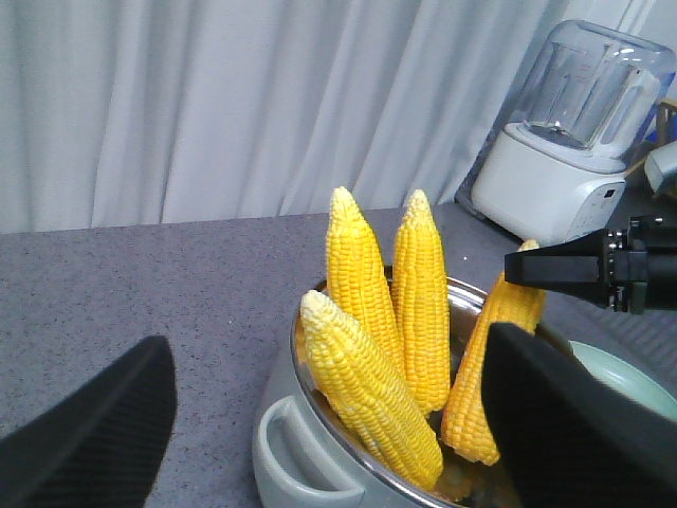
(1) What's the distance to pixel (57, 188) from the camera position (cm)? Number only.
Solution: 60.2
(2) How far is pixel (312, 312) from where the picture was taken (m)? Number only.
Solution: 0.288
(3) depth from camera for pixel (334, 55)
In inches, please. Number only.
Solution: 27.1
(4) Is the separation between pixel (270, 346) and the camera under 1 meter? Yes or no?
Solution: yes
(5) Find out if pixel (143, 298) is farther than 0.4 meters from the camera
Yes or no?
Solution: yes
